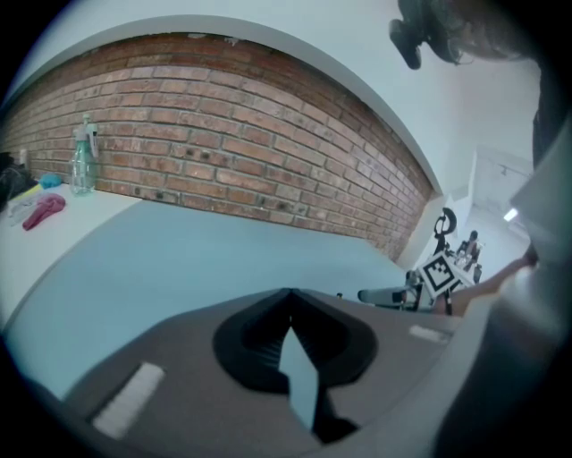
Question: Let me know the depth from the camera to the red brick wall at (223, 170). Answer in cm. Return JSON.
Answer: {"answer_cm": 44.2}

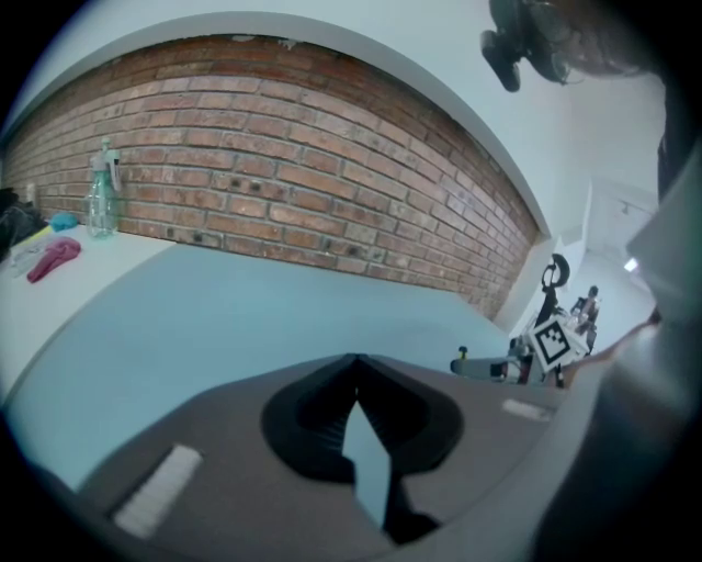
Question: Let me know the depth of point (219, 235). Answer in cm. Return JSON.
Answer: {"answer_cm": 40.8}

